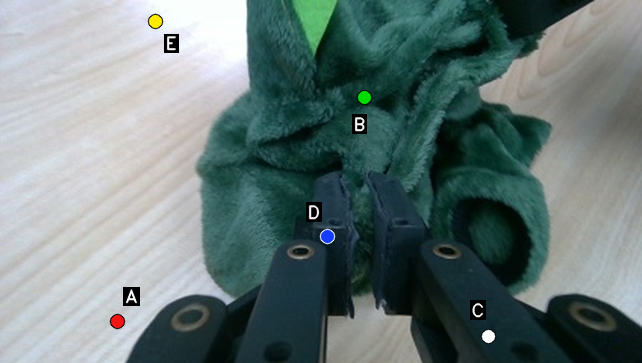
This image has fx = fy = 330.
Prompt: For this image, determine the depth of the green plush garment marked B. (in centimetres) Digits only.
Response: 11.3

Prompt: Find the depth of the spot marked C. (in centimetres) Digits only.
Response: 4.8

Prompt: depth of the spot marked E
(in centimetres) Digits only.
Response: 23.2

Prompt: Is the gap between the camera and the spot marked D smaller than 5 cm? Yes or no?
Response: No

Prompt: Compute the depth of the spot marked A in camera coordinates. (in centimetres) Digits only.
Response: 14.3

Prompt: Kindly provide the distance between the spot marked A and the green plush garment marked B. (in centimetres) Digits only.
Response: 14.1

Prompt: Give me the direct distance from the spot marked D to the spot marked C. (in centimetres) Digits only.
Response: 3.8

